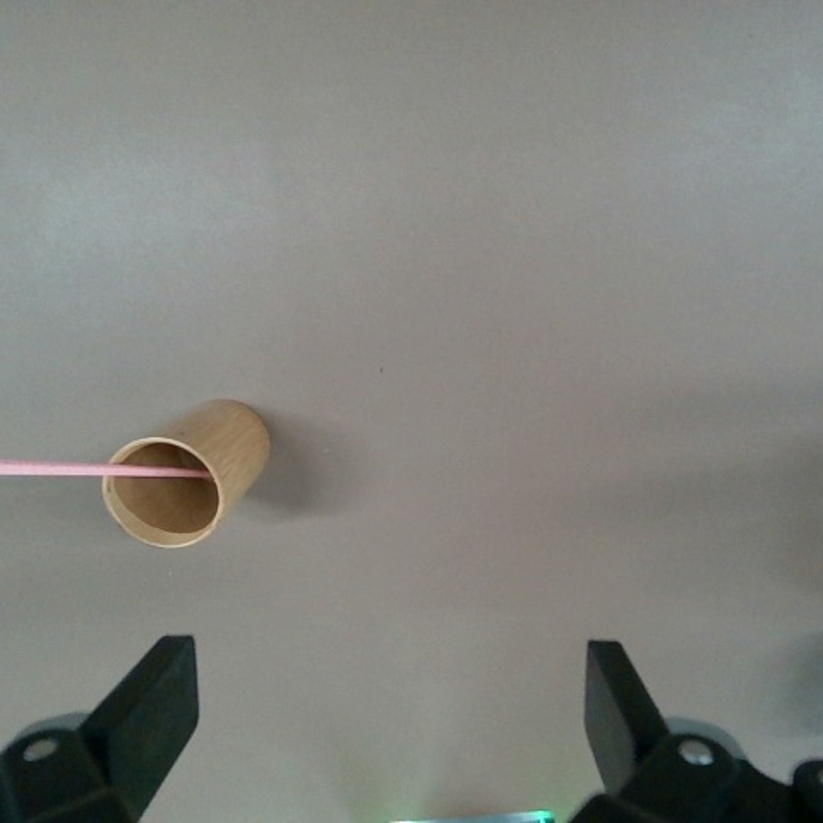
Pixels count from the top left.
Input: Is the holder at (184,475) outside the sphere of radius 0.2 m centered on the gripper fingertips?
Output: yes
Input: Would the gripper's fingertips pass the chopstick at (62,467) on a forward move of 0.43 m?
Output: yes
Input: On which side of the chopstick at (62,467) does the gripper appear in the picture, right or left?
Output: right
